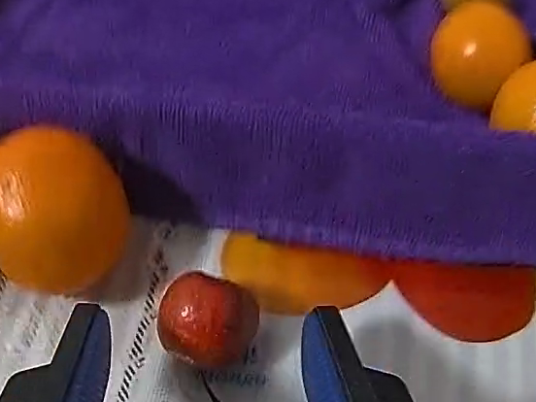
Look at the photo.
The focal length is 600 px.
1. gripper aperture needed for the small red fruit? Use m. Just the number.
0.022
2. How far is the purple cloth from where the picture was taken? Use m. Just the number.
0.207
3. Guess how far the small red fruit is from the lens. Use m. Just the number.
0.125
